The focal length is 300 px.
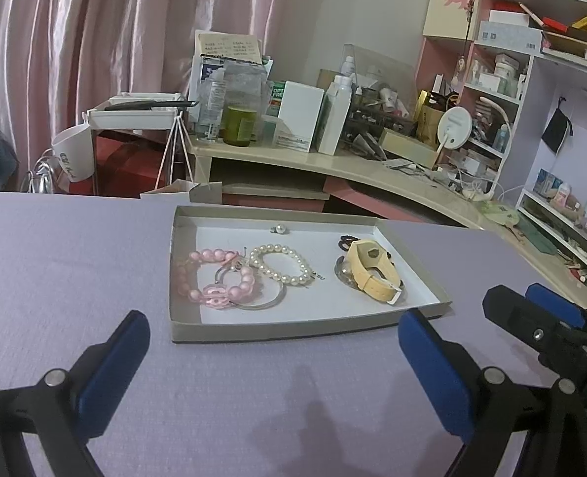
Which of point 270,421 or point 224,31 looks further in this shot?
point 224,31

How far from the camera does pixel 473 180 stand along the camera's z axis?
3.109 feet

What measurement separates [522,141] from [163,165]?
44.07 inches

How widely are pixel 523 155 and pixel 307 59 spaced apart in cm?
87.7

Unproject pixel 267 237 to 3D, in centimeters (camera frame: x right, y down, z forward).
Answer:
(-3.4, -0.1, 39.4)

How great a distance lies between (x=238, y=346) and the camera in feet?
0.790

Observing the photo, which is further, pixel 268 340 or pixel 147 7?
pixel 147 7

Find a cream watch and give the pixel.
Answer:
(375, 270)

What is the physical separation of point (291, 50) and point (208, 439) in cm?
115.5

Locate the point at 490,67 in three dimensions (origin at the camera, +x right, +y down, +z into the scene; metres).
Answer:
(0.788, -0.658, 0.861)

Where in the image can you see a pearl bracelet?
[280, 264]

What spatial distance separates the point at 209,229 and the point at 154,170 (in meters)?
0.409

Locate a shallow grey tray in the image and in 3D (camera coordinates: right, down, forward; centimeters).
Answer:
[300,332], at (0.7, 8.2, 25.6)

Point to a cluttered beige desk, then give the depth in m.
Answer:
(326, 154), 0.886 m

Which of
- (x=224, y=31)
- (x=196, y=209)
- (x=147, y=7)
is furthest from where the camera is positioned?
(x=224, y=31)

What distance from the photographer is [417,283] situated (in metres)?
0.372

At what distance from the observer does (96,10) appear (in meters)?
0.597

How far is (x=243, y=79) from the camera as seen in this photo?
0.707 metres

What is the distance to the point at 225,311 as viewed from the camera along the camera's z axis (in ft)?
0.883

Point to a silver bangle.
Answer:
(265, 299)

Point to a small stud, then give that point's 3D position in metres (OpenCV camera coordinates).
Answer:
[278,228], at (-0.020, -0.013, 0.405)

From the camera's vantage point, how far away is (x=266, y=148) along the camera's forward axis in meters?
0.788

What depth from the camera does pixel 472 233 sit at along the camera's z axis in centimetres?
60.6
